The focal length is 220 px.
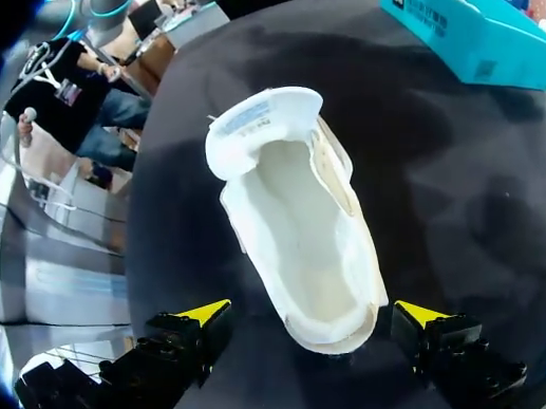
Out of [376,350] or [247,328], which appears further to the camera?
[247,328]

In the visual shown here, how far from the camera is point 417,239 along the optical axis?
0.629 feet

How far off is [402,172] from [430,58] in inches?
10.49

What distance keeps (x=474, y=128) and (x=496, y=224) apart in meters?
0.141

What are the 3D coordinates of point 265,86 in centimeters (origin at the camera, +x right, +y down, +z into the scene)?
(-2.0, -20.5, 34.8)

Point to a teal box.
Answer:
[467, 28]

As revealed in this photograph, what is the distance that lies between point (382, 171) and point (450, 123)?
13.5 centimetres

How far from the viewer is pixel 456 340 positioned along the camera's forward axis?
0.046m

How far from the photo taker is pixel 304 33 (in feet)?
1.272

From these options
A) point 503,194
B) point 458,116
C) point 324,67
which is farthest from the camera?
point 324,67

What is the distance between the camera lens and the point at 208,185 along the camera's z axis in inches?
12.21

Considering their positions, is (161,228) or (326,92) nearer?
(326,92)

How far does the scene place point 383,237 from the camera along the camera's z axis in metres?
0.206

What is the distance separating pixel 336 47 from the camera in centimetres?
33.5

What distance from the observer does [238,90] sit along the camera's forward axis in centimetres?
37.0

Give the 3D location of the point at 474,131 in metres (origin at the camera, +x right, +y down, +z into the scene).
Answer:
(0.265, -0.111, 0.197)

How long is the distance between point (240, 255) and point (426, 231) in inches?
8.32

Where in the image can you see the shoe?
(298, 219)

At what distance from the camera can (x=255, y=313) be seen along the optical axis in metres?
0.228
